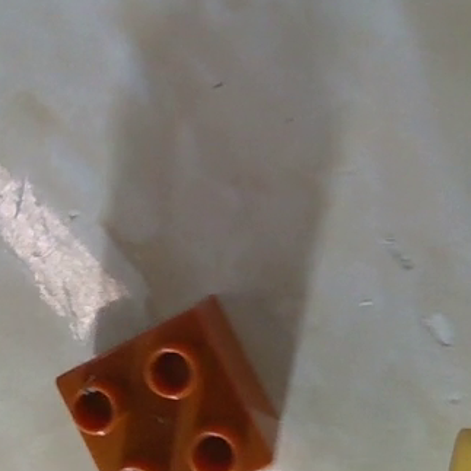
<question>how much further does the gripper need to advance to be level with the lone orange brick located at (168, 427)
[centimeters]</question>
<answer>About 1.0 cm</answer>
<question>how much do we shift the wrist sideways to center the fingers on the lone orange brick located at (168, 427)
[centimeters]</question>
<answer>Left by 0.8 cm</answer>
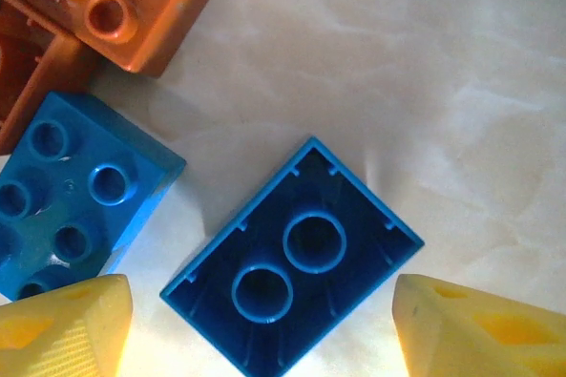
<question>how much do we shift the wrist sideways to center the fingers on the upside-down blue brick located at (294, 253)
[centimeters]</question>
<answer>Right by 0.7 cm</answer>
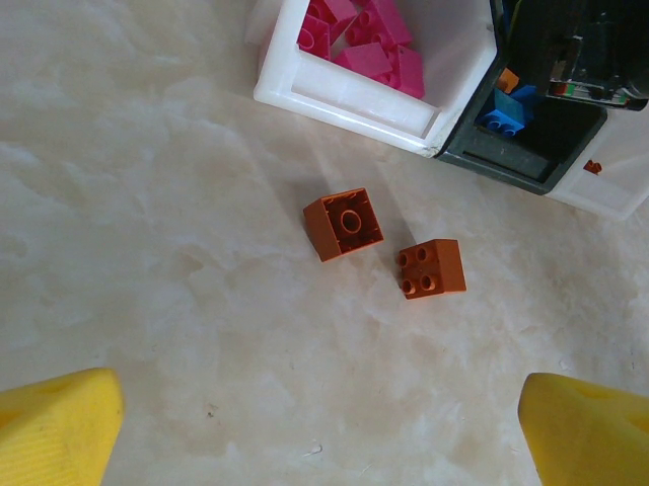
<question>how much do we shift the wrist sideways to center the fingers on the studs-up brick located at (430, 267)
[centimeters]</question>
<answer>Right by 6.3 cm</answer>
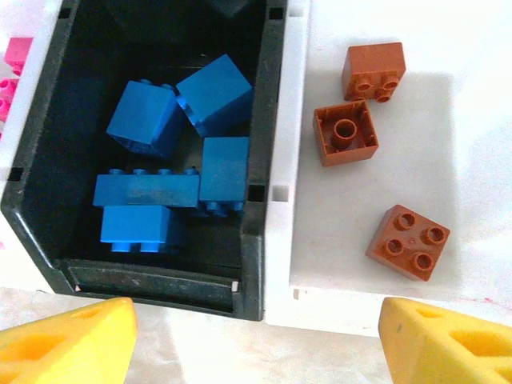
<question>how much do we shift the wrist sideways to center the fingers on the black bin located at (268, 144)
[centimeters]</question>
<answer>Right by 0.5 cm</answer>
